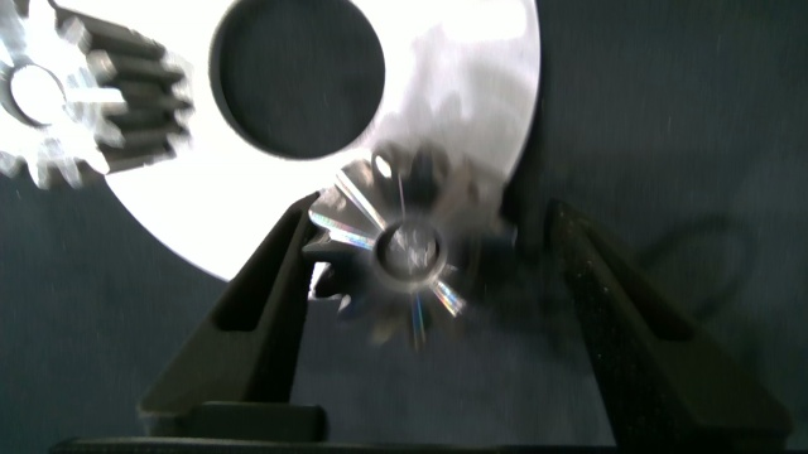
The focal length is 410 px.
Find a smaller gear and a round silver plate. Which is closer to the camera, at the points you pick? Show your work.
Smaller gear: pixel (405, 216), depth ≈ 9.9 cm
Round silver plate: pixel (208, 199), depth ≈ 12.5 cm
Comparison: 9.9 < 12.5
Answer: smaller gear
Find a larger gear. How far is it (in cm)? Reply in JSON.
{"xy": [91, 101], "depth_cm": 8.8}
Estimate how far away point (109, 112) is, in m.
0.089
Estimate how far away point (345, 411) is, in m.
0.159
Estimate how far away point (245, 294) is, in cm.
8.7
